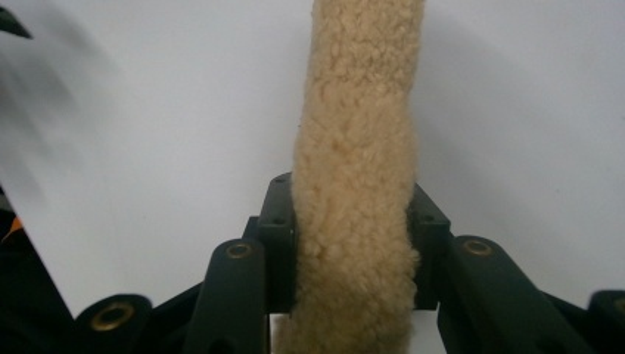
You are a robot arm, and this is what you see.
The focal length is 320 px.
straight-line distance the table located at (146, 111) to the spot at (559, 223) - 29.0 cm.
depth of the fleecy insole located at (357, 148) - 8.5 cm.
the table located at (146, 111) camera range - 24.7 cm.
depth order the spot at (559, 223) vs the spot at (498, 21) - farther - The spot at (498, 21).
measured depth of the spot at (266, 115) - 23.0 cm.
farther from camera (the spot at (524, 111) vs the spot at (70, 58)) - The spot at (70, 58).
